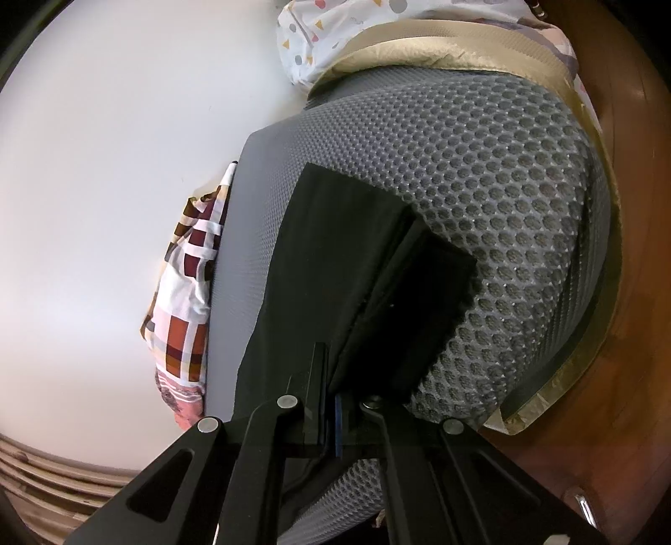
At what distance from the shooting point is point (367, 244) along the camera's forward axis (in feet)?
0.347

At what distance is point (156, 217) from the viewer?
52.5 centimetres

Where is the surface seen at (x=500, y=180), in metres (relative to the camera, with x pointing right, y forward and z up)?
(0.054, 0.067, 0.034)

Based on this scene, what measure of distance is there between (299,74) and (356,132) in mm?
516

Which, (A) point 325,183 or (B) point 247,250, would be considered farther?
(B) point 247,250

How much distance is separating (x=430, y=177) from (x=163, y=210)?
0.652 meters

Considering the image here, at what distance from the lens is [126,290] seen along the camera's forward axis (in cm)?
55.5

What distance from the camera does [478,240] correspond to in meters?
0.073

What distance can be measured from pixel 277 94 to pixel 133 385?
3.353ft

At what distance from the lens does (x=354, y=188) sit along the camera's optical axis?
4.63 inches

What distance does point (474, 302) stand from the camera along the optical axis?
0.241 feet

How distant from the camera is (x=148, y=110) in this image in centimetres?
39.4

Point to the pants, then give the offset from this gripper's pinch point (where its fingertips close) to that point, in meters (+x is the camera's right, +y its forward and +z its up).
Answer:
[336, 260], offset (0.000, -0.004, 0.049)

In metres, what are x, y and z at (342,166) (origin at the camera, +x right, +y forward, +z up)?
(0.005, 0.141, 0.070)

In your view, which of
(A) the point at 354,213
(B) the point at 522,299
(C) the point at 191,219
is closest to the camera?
(B) the point at 522,299

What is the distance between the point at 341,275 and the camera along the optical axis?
0.120m

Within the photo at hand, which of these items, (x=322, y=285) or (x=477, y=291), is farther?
(x=322, y=285)

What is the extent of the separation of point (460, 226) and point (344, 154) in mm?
91
